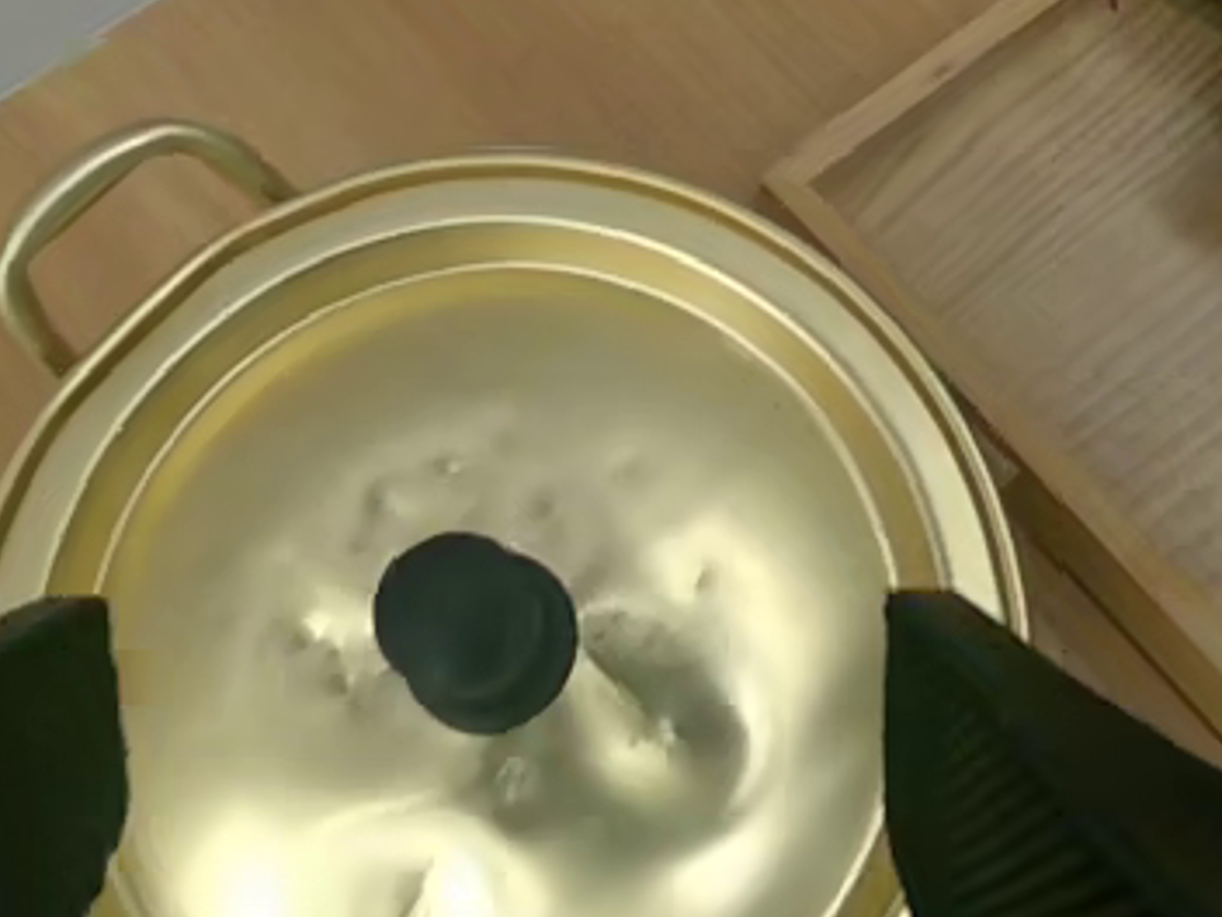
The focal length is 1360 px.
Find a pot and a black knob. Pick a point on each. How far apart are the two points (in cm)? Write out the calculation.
Pot: at (498, 498), depth ~ 21.8 cm
Black knob: at (473, 620), depth ~ 18.6 cm
Gap in the image plane ~ 1.2 cm
Depth gap = 21.8 - 18.6 = 3.2 cm
Distance = sqrt(gap in the image plane**2 + depth gap**2) = sqrt(1.2**2 + 3.2**2) = 3.4 cm
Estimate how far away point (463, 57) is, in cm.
33.6
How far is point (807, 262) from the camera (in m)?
0.231
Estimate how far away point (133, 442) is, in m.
0.227
